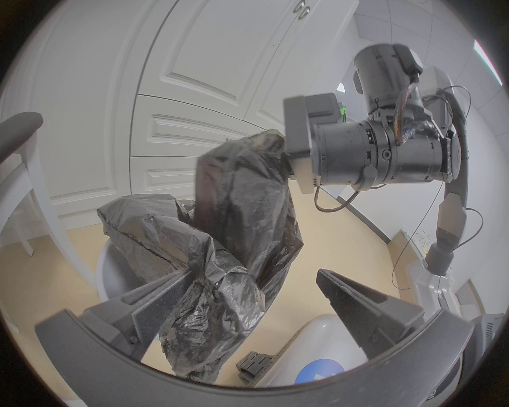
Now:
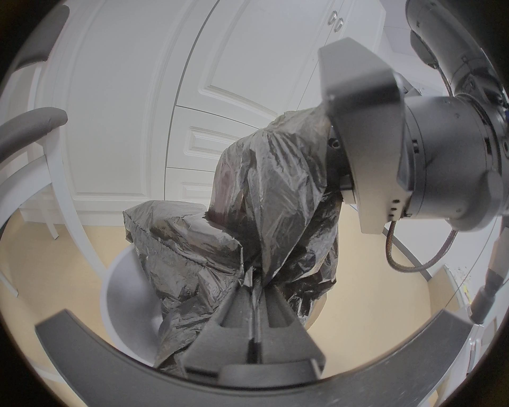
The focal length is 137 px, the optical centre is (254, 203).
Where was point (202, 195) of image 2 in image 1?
[166, 181]
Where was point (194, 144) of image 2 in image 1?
[157, 130]
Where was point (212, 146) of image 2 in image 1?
[174, 131]
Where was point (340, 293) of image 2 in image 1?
[305, 256]
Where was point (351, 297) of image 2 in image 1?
[316, 259]
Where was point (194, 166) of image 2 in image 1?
[157, 152]
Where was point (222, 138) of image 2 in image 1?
[183, 123]
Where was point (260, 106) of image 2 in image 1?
[220, 91]
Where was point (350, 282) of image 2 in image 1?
[313, 247]
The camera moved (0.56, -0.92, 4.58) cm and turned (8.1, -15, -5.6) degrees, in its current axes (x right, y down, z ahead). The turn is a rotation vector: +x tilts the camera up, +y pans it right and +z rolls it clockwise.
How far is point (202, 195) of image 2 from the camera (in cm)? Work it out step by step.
In image 1: (166, 181)
Lens distortion: too large to triangulate
Estimated depth ≈ 50.3 cm
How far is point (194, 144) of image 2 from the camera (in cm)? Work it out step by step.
In image 1: (157, 130)
Lens distortion: too large to triangulate
Estimated depth ≈ 37.6 cm
